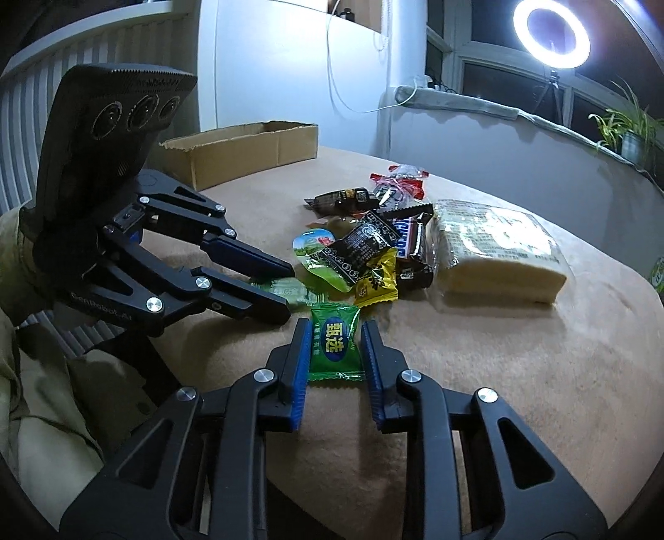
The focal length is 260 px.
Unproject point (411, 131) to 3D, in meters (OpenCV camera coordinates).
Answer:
(0.265, -0.445, 0.762)

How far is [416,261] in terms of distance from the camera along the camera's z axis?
15.0 centimetres

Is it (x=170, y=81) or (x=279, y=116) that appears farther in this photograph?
(x=279, y=116)

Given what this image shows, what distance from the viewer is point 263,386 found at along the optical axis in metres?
0.069

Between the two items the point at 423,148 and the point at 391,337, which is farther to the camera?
the point at 423,148

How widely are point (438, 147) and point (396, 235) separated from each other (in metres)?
0.724

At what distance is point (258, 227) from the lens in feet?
0.707

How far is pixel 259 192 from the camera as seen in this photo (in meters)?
0.289

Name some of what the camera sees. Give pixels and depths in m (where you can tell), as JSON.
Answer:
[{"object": "open cardboard box", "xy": [245, 150], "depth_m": 0.327}, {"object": "darker green candy packet", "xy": [336, 344], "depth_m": 0.109}, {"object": "ring light", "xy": [552, 33]}]

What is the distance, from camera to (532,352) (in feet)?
0.362

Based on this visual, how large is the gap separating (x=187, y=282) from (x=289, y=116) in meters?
0.577

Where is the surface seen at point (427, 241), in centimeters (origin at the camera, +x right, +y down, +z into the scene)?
(6.6, -1.5, 16.9)

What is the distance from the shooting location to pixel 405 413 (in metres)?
0.062

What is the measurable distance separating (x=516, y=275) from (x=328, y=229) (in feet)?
0.466

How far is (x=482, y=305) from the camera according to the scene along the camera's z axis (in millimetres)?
145

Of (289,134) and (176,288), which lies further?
(289,134)

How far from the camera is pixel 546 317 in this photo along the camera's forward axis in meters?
0.132

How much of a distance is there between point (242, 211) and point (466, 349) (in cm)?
22.8
